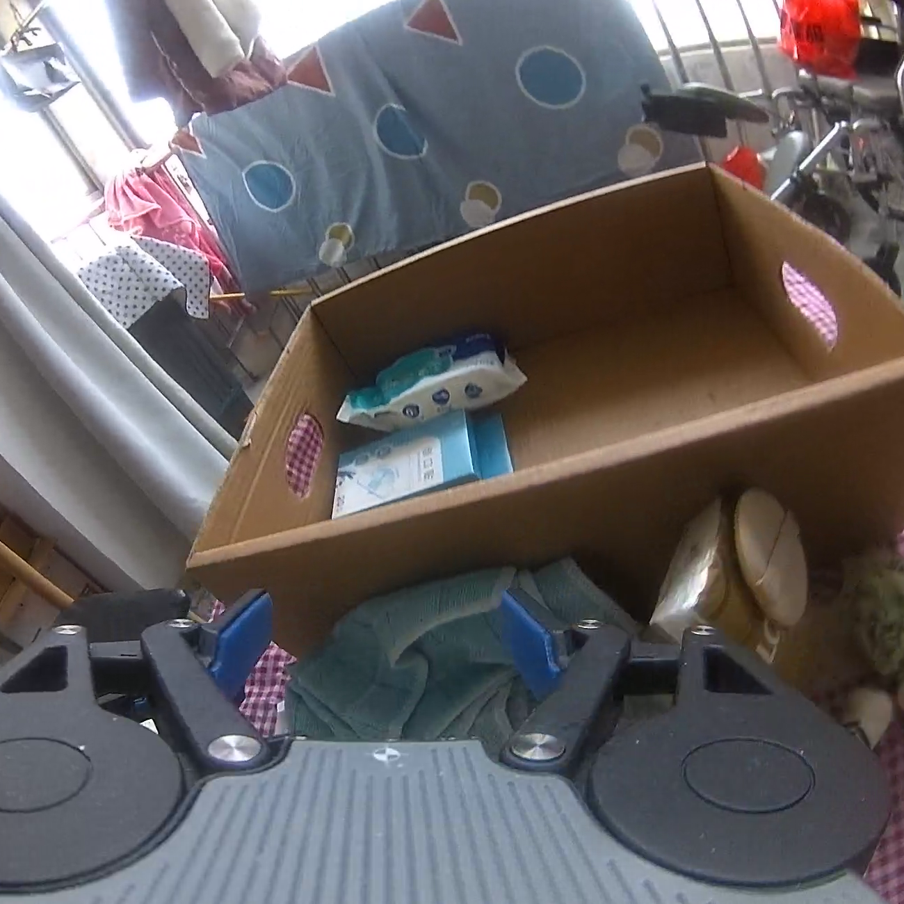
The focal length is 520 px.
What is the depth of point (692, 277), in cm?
33.9
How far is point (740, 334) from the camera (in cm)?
30.2
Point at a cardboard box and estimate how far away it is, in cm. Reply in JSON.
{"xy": [651, 325], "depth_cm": 35.6}
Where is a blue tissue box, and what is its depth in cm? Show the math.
Location: (458, 447)
Endpoints: (336, 479), (505, 436)
Apparent size = sqrt((505 - 336)^2 + (479 - 436)^2) = 174 px
Real size: about 12.4 cm
Distance = focal length * real size / apparent size = 520 * 12.4 / 174 = 37.1 cm
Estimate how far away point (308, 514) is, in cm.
34.5
